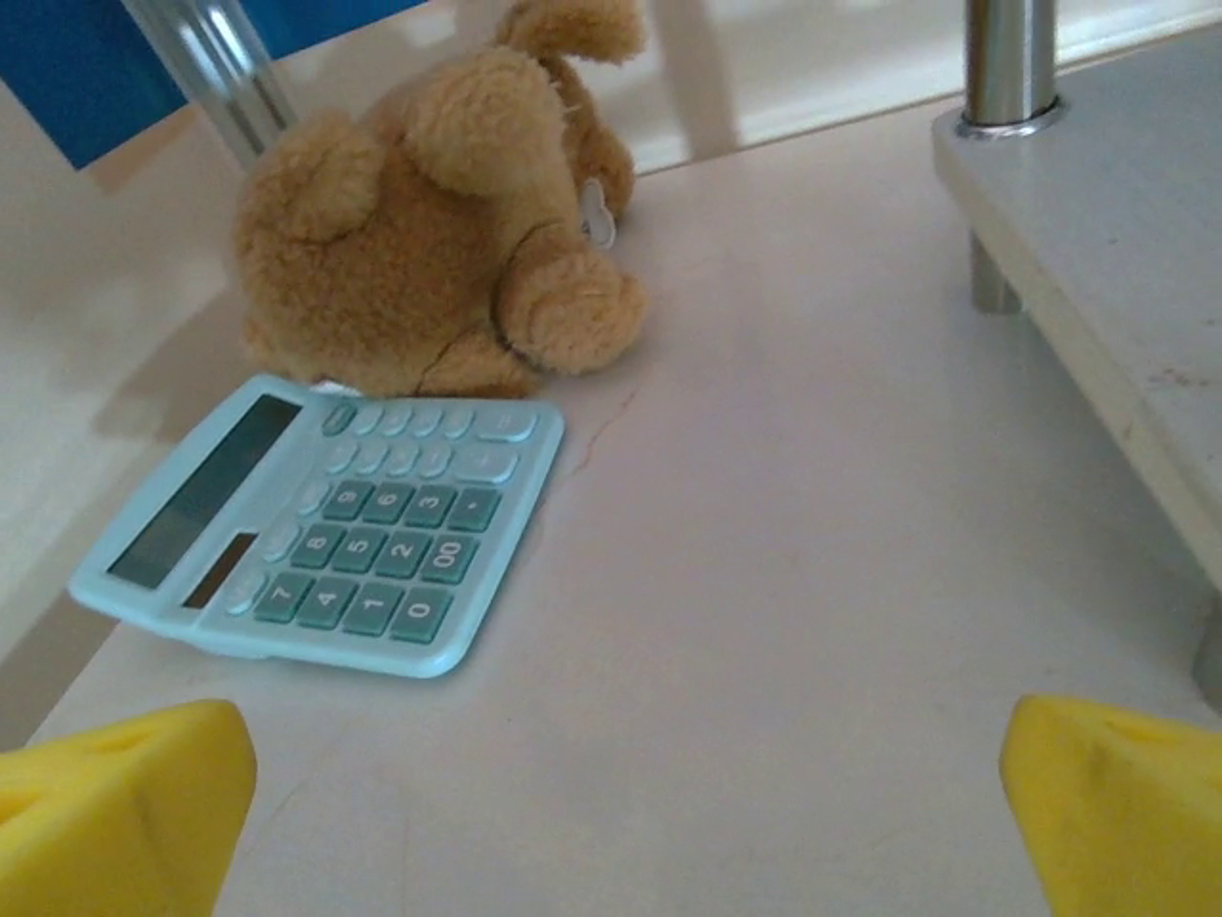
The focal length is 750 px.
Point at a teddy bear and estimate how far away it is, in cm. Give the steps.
Location: (449, 220)
Endpoints: (439, 66), (441, 396)
Size in the image = √((441 − 439)² + (396 − 66)²) = 330 px
Physical size ≈ 12.4 cm
Depth = focal length × physical size / size in the image = 750 × 12.4 / 330 = 28.2 cm
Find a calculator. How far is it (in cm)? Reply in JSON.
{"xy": [335, 526], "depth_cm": 26.2}
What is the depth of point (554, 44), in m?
0.35
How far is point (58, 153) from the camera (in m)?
0.36
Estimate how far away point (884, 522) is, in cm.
21.5
